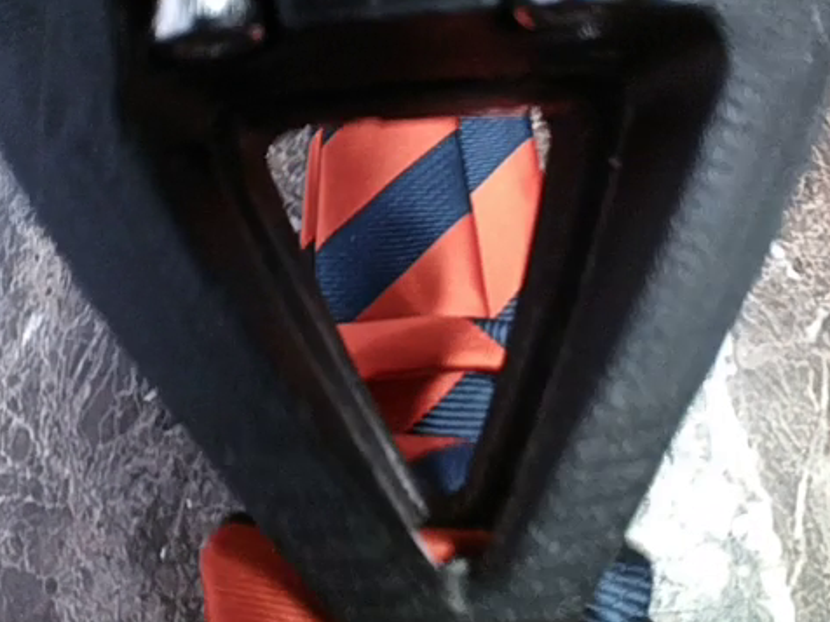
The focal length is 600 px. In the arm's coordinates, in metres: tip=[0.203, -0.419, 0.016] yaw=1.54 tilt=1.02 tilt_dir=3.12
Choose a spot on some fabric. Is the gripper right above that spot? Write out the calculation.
Fabric: pixel (421, 209)
Where the gripper would land: (426, 547)
Gap right in the image ≈ 0.000 m
Gap up in the image ≈ 0.068 m
Image right, in the arm's axes = (cos(yaw), sin(yaw)) = (cos(1.54), sin(1.54)) = (0.031, 1.000)
Image up, in the arm's axes = (-sin(yaw), cos(yaw)) = (-1.000, 0.031)
Move = gap right × image right + gap up × image up = 0.000 × (0.031, 1.000) + 0.068 × (-1.000, 0.031) = (-0.068, 0.002) m
New position = tip + move = (0.203, -0.419) + (-0.068, 0.002) = (0.135, -0.417) m
Distance to move = √((-0.068)² + 0.002²) = 0.068 m
Lined up (within 0.02 m)? 0.068 ≥ 0.02, so no
